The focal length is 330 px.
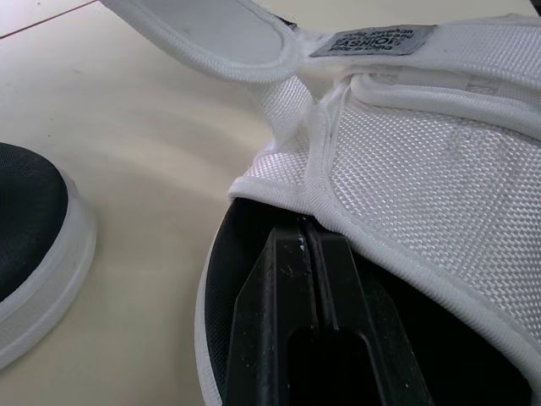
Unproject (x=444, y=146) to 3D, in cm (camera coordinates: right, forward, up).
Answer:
(4.6, 8.8, 1.5)

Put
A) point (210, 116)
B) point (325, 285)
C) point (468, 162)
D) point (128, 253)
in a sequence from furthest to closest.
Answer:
point (210, 116) → point (128, 253) → point (468, 162) → point (325, 285)

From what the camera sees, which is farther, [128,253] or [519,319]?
[128,253]

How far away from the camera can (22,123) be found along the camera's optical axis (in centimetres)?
16.3

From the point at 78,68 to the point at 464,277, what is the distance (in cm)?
22.7

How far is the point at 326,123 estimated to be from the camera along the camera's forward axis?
0.325ft

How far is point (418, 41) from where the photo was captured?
97 mm

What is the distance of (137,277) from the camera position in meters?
0.12

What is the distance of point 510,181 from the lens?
7.8 cm

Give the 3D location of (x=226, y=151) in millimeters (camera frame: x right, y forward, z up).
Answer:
(-23, 169, 26)

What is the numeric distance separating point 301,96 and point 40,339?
0.362ft

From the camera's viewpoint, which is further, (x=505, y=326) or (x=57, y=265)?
(x=57, y=265)

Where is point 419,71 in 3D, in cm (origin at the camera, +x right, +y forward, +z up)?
(4.2, 9.4, 3.7)

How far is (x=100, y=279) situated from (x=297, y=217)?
7.6 centimetres

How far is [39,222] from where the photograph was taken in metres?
0.10

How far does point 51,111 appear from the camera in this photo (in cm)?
17.2

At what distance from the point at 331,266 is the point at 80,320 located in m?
0.09

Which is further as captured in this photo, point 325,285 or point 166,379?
point 166,379

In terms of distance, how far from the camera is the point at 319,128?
3.88 inches

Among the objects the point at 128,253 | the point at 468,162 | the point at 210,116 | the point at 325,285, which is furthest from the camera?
the point at 210,116

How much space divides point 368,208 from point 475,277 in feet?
0.09

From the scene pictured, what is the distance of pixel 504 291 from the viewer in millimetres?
69
